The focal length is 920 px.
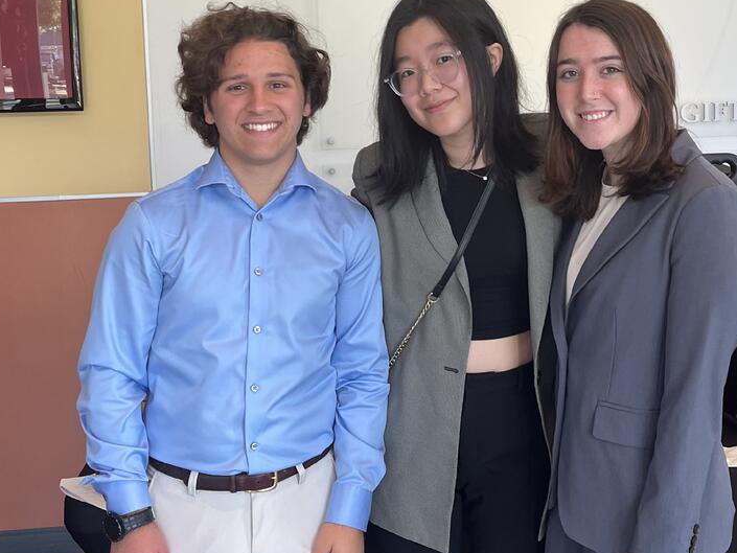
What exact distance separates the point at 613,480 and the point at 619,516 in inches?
2.3

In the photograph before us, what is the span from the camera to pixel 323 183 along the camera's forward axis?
1742 mm

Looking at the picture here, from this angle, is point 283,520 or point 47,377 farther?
point 47,377

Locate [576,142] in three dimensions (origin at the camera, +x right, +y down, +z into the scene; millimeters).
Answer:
(376, -242, 1659)

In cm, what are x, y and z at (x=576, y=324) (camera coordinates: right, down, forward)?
(35, 8, 151)

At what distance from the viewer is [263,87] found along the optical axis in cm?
162

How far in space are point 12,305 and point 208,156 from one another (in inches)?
35.6

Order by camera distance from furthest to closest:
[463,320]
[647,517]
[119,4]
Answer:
[119,4] → [463,320] → [647,517]

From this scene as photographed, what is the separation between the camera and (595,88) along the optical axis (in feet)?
4.86

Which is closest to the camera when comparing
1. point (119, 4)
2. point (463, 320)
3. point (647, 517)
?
point (647, 517)

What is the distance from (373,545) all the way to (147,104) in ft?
6.74

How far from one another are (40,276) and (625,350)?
255 centimetres

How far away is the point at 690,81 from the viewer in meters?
3.38

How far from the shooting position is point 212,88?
65.3 inches

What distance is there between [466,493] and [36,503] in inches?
91.8

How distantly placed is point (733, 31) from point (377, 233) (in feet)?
7.28

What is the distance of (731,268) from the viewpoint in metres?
1.32

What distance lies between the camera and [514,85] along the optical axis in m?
1.82

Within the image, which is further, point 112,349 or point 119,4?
point 119,4

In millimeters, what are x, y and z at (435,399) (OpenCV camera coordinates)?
(122, 225, 1670)

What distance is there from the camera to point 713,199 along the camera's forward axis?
136cm

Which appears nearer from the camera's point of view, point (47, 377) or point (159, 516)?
point (159, 516)

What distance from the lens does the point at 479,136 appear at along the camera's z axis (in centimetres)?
174
